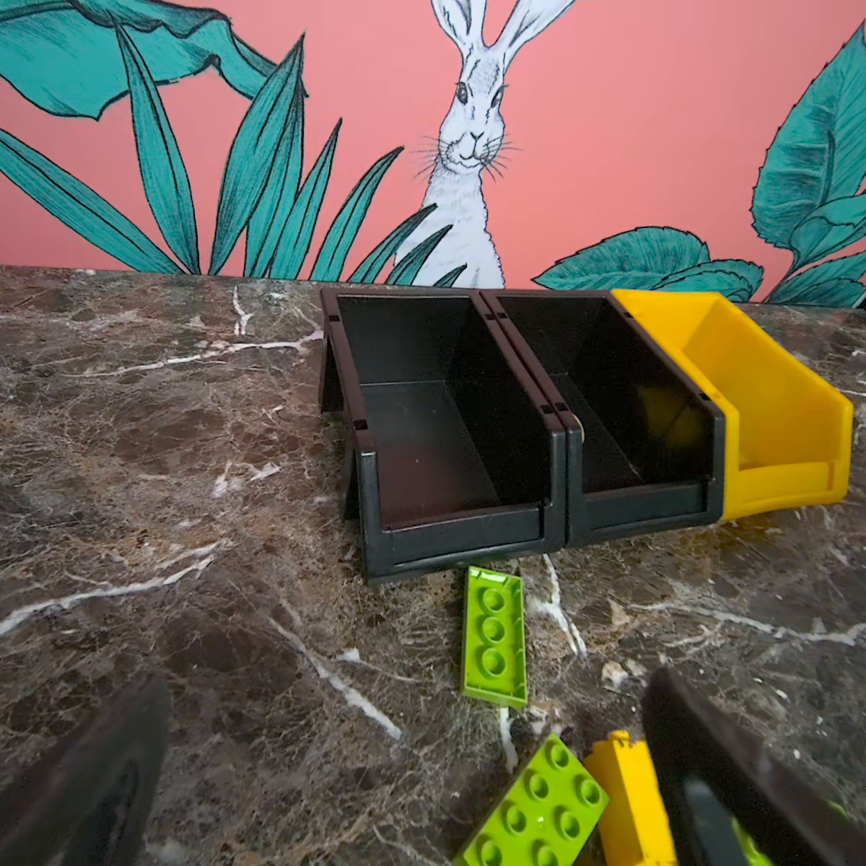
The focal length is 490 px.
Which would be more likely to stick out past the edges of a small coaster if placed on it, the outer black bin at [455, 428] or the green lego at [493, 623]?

The outer black bin

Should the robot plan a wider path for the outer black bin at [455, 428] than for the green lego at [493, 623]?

Yes

